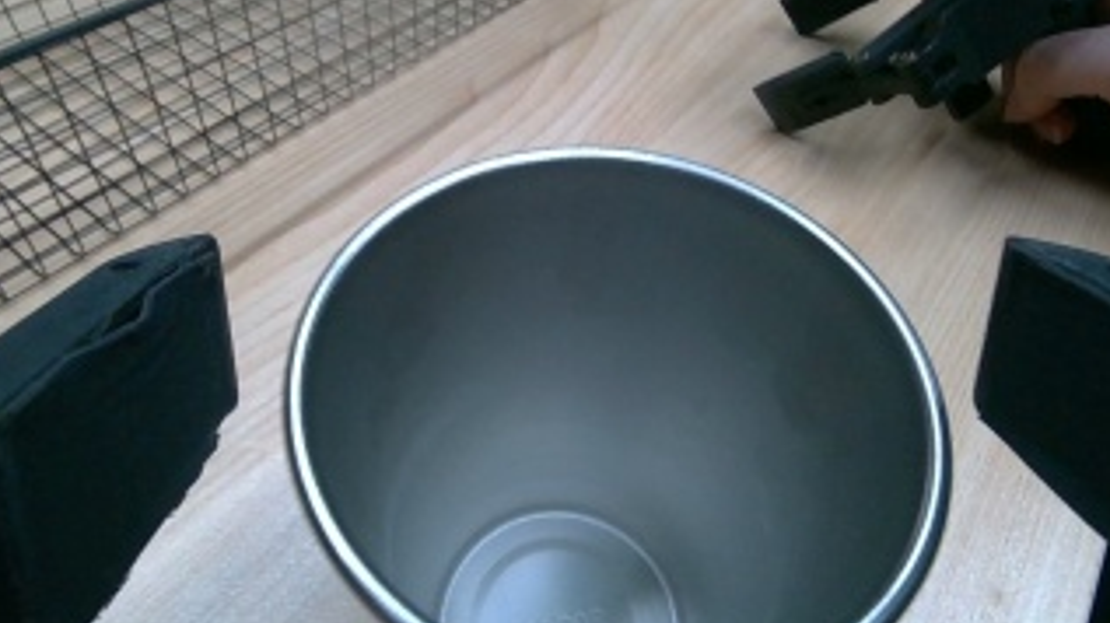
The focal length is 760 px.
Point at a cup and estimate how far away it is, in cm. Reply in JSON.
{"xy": [607, 390], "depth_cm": 16.0}
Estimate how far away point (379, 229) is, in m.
0.114
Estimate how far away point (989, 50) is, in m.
0.262
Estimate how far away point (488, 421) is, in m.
0.160
